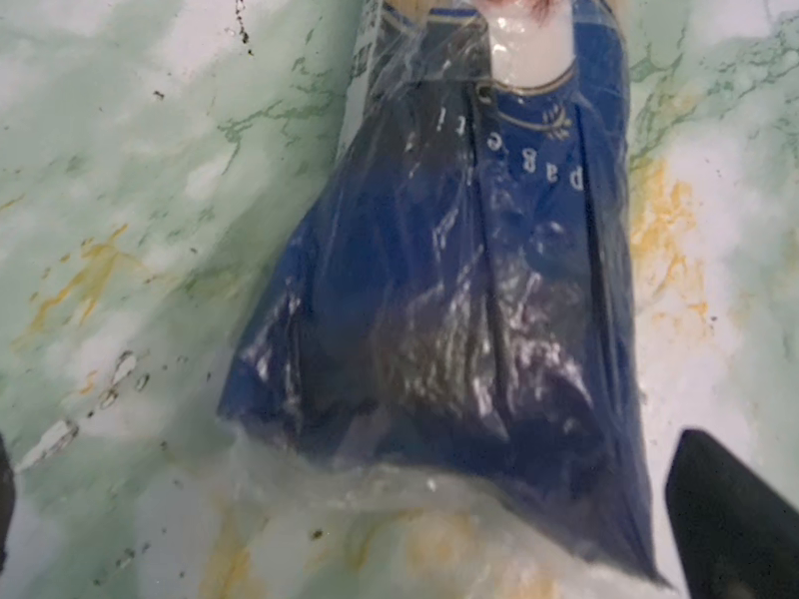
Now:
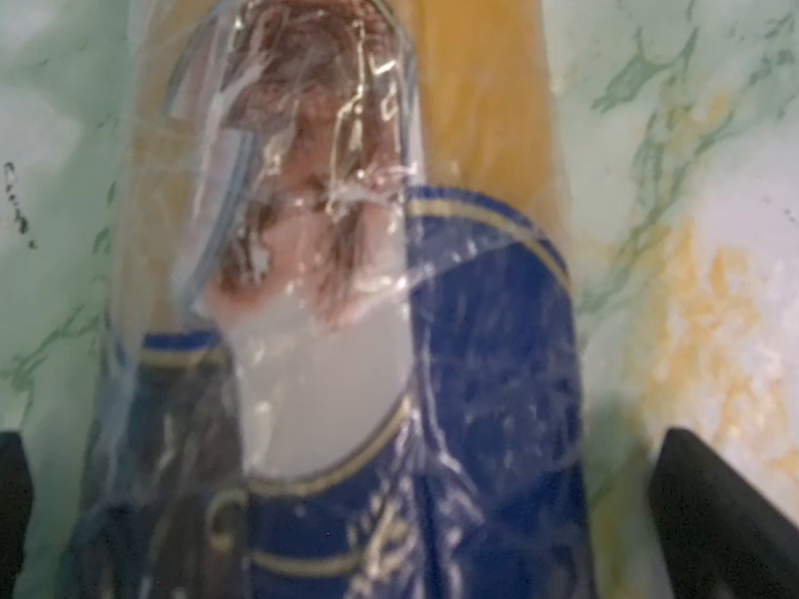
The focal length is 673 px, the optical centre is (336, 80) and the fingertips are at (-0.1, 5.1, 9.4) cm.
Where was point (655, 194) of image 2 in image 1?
[646, 139]
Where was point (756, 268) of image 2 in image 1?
[696, 197]
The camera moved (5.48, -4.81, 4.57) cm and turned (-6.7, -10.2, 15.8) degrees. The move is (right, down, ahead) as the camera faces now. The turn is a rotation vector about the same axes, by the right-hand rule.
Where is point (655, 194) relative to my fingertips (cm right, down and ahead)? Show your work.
In image 1: (646, 139)
Lens distortion: small
Corrected for the turn = (646, 139) rotated by (6.7, 10.2, -15.8) degrees = (800, -51)
Disparity in y = -51 - 194 = -245 px
Pixels from centre = -51 - 80 = -131 px
Depth = (focal length · move down - pixels from centre · move ahead) / disparity = (673 · (-4.81) - (-131) · 4.57) / (-245) = (-3237.13 - (-598.67)) / (-245) = -2638.46 / (-245) = 10.8 cm
Right of the camera = (x - centre x) · depth / focal length = (655 - 336) · 10.8 / 673 = 5.1 cm
Down from the camera = (y - centre y) · depth / focal length = (194 - 80) · 10.8 / 673 = 1.8 cm
From the fingertips = (right, down, depth) - fingertips = (5.1, 1.8, 10.8) - (-0.1, 5.1, 9.4) = (5.2, -3.3, 1.4) cm
Would the fingertips close on that exact spot? no
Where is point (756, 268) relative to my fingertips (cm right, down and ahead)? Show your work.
In image 1: (696, 197)
Lens distortion: small
Corrected for the turn = (696, 197) rotated by (6.7, 10.2, -15.8) degrees = (875, -4)
Disparity in y = -4 - 268 = -272 px
Pixels from centre = -4 - 80 = -84 px
Depth = (focal length · move down - pixels from centre · move ahead) / disparity = (673 · (-4.81) - (-84) · 4.57) / (-272) = (-3237.13 - (-383.88)) / (-272) = -2853.25 / (-272) = 10.5 cm
Right of the camera = (x - centre x) · depth / focal length = (756 - 336) · 10.5 / 673 = 6.6 cm
Down from the camera = (y - centre y) · depth / focal length = (268 - 80) · 10.5 / 673 = 2.9 cm
From the fingertips = (right, down, depth) - fingertips = (6.6, 2.9, 10.5) - (-0.1, 5.1, 9.4) = (6.7, -2.2, 1.1) cm
Would the fingertips close on that exact spot? no
